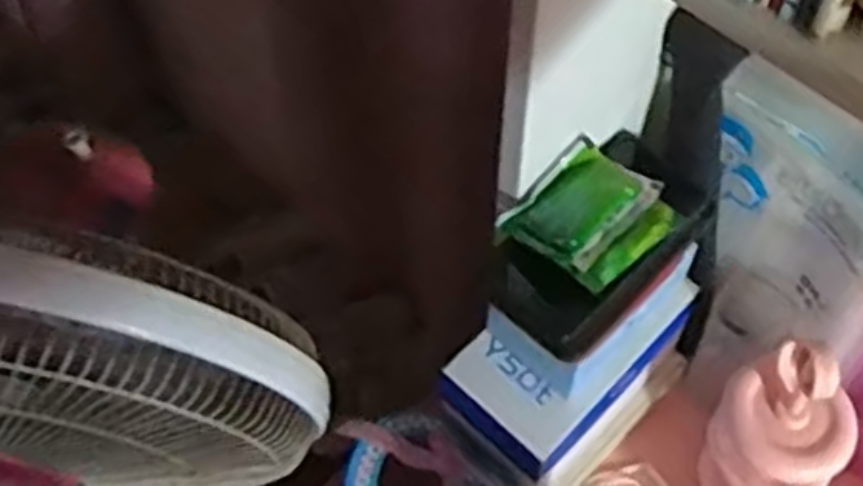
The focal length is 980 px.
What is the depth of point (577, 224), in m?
0.620
